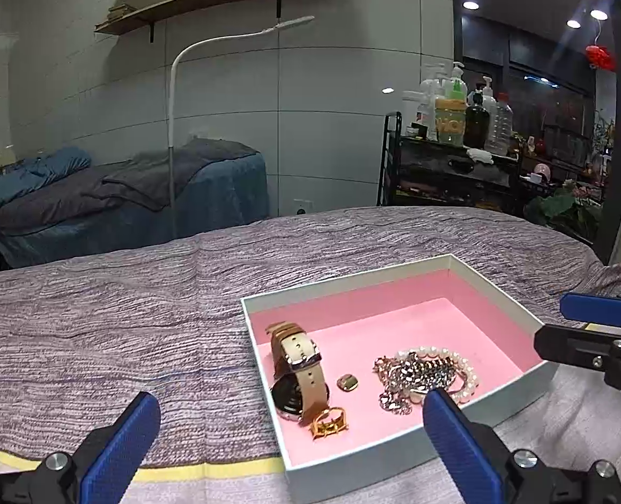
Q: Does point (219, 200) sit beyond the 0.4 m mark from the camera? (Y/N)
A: Y
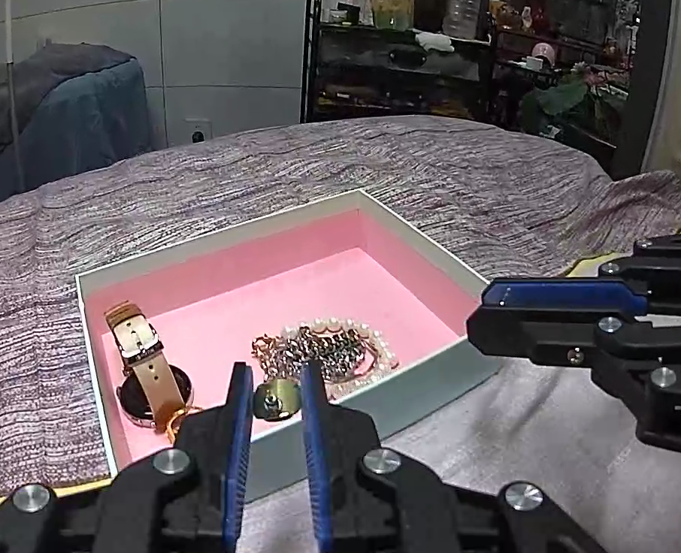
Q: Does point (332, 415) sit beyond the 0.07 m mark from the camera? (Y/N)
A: Y
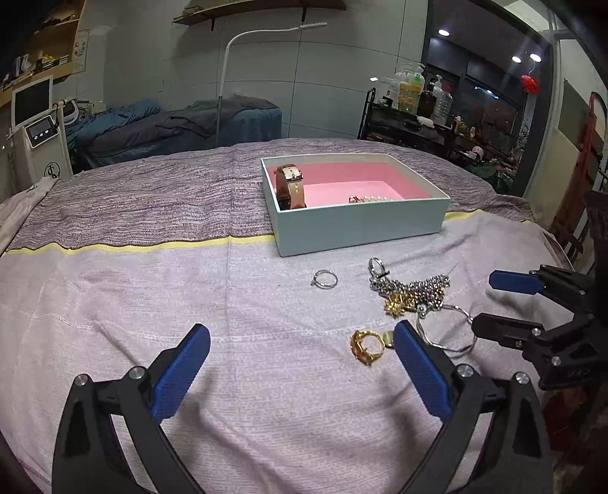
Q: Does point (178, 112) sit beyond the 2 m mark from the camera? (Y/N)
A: N
